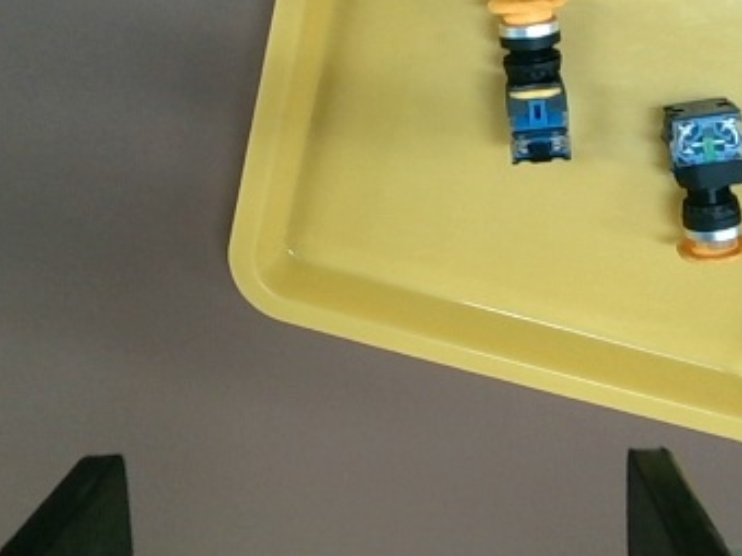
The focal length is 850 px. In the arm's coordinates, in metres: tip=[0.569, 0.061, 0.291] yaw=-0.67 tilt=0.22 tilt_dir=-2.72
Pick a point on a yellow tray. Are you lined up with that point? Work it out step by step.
Yellow tray: at (392, 230)
Where the gripper would land: (464, 99)
Gap right in the picture ≈ -0.039 m
Gap up in the picture ≈ -0.074 m
Picture right, in the arm's axes = (cos(yaw), sin(yaw)) = (cos(-0.67), sin(-0.67)) = (0.784, -0.621)
Picture up, in the arm's axes = (-sin(yaw), cos(yaw)) = (0.621, 0.784)
Move = gap right × picture right + gap up × picture up = -0.039 × (0.784, -0.621) + (-0.074) × (0.621, 0.784) = (-0.077, -0.034) m
New position = tip + move = (0.569, 0.061) + (-0.077, -0.034) = (0.492, 0.027) m
Length of the move = √((-0.077)² + (-0.034)²) = 0.084 m
Lined up (within 0.02 m)? 0.084 ≥ 0.02, so no
